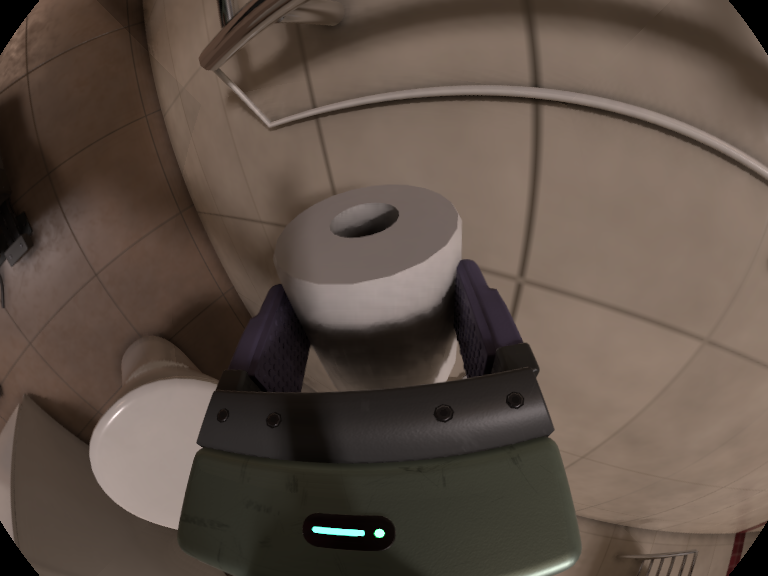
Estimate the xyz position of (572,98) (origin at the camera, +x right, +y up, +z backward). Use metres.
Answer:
(0.107, 0.108, -0.100)

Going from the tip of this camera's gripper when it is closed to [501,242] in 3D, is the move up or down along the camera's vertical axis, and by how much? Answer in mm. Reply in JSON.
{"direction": "up", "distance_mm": 44}

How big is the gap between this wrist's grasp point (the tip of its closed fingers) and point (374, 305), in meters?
0.038

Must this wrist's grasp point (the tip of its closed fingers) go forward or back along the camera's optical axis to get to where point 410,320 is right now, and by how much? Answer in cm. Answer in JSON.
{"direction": "back", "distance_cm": 2.9}

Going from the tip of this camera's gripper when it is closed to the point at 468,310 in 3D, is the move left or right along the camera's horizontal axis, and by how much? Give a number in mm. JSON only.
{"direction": "right", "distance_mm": 35}

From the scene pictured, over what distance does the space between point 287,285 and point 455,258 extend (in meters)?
0.069

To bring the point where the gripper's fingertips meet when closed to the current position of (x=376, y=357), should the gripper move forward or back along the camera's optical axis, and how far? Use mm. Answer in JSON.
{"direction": "back", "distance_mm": 20}

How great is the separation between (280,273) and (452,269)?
2.75 inches

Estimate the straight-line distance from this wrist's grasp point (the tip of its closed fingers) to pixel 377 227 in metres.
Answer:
0.047

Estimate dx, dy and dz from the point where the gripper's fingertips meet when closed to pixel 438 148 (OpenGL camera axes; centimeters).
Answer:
(4.6, 11.3, -5.3)

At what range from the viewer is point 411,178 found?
0.707 ft

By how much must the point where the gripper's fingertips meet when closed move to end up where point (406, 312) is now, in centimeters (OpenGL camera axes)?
(1.3, -0.2, 3.2)

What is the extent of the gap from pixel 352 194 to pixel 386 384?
0.113 meters

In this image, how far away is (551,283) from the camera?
19.4 centimetres

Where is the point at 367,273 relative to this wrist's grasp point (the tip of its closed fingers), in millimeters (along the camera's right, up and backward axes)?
(-1, 12, 39)

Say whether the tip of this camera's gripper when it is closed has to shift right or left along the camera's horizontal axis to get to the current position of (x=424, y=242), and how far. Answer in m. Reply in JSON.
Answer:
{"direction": "right", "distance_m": 0.020}

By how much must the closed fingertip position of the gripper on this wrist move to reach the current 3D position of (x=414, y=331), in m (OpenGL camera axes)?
(0.017, -0.010, 0.024)

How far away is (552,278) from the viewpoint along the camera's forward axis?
0.191m

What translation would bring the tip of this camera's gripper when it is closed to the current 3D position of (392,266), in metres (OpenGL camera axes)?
(0.007, 0.014, 0.038)

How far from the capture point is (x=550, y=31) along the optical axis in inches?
3.35
